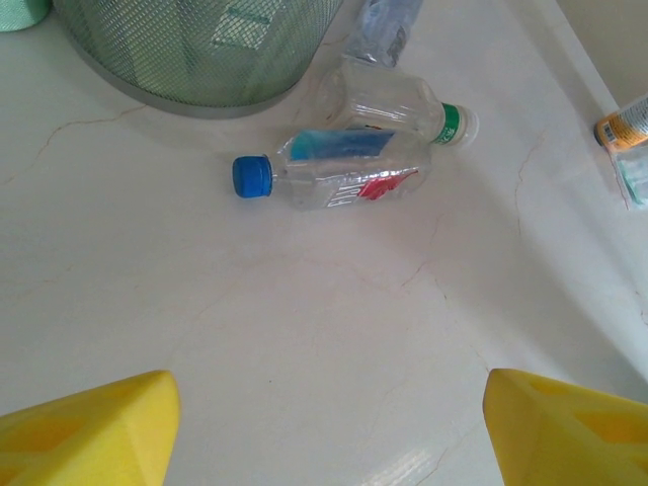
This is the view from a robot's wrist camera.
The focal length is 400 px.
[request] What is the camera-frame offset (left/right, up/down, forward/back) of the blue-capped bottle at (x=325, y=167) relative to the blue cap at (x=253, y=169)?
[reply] Right: 0.051 m / up: 0.003 m / forward: 0.011 m.
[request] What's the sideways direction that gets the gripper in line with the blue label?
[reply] Left.
